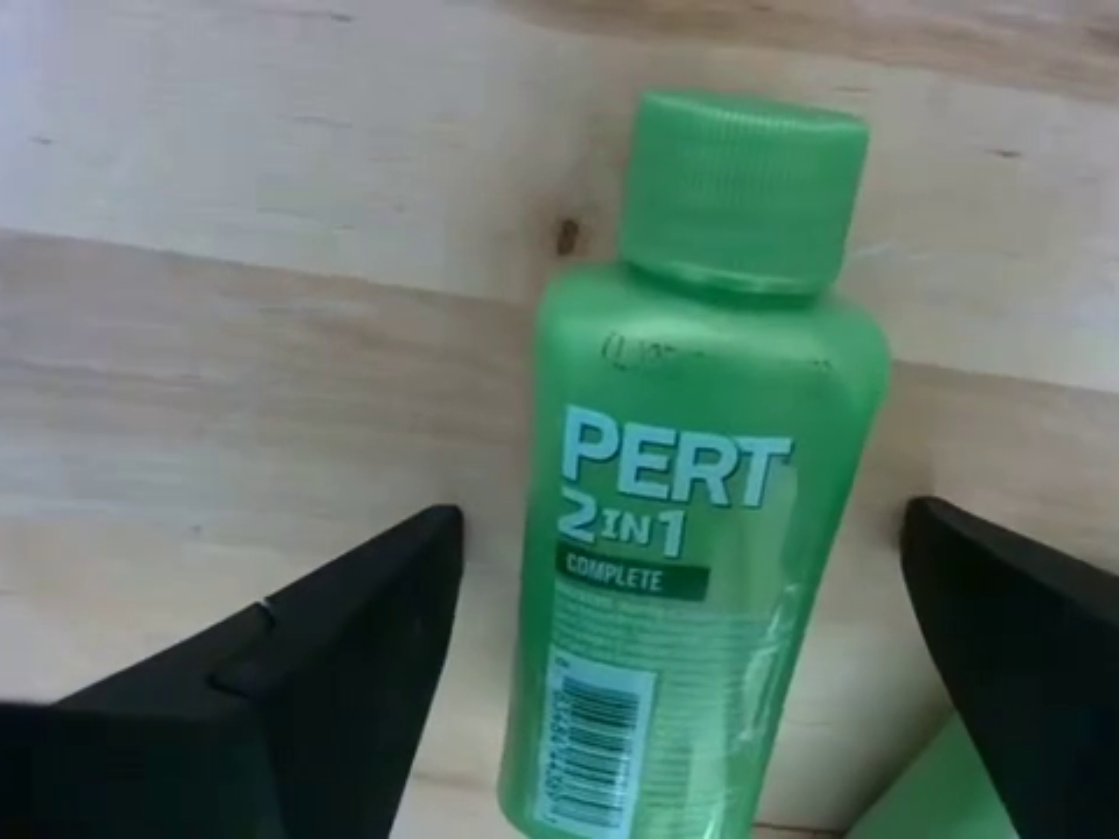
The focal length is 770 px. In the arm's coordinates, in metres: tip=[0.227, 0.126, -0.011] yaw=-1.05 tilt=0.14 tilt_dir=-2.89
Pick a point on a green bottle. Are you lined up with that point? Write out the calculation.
Green bottle: at (679, 488)
Where the gripper would land: (696, 547)
Gap right in the picture ≈ -0.004 m
Gap up in the picture ≈ 0.028 m
Picture right, in the arm's axes = (cos(yaw), sin(yaw)) = (cos(-1.05), sin(-1.05)) = (0.498, -0.867)
Picture up, in the arm's axes = (-sin(yaw), cos(yaw)) = (0.867, 0.498)
Move = gap right × picture right + gap up × picture up = -0.004 × (0.498, -0.867) + 0.028 × (0.867, 0.498) = (0.022, 0.017) m
Goal = tip + move = (0.227, 0.126) + (0.022, 0.017) = (0.249, 0.143) m
Distance to move = √(0.022² + 0.017²) = 0.028 m
Lined up (within 0.02 m)? 0.028 ≥ 0.02, so no
